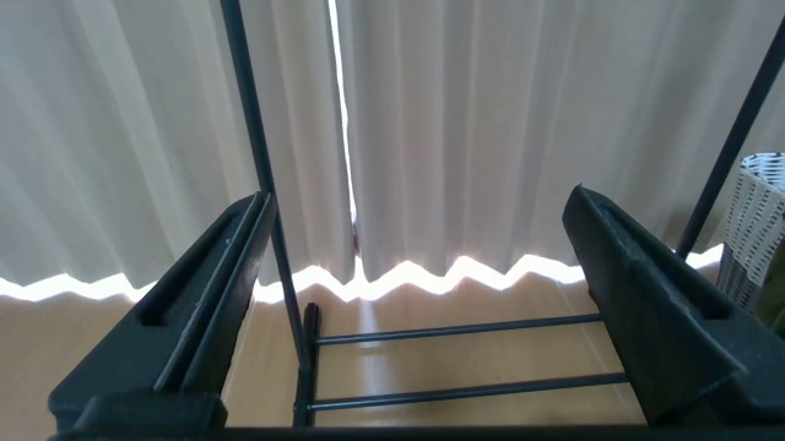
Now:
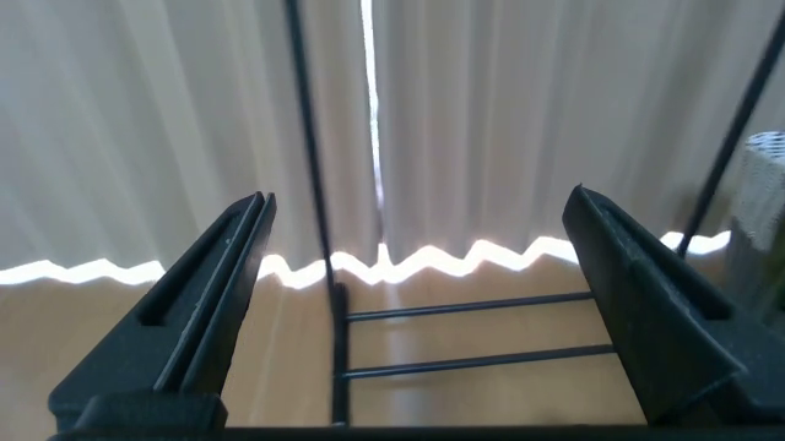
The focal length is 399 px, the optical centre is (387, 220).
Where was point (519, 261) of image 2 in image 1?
[502, 280]
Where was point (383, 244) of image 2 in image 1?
[358, 258]
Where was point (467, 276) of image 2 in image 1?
[448, 294]
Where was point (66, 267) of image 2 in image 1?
[23, 284]
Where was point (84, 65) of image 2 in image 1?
[28, 70]
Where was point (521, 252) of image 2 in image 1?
[505, 271]
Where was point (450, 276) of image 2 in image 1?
[430, 294]
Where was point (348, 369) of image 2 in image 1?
[315, 400]
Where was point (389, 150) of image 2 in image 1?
[362, 163]
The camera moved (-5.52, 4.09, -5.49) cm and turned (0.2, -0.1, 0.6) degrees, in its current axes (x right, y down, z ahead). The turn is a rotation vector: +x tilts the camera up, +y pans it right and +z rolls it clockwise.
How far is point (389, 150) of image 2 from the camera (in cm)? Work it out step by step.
Match in image 1: (362, 163)
Lens distortion: small
Without the rotation = (362, 163) rotated by (-0.2, 0.1, -0.6) degrees = (362, 165)
Disparity in x = 362 - 389 = -27 px
Pixels from centre = 362 - 387 = -25 px
Depth = (focal length × move right - pixels from centre × move ahead) / disparity = (399 × (-5.52) - (-25) × (-5.49)) / (-27) = (-2202.48 - 137.25) / (-27) = -2339.73 / (-27) = 86.7 cm
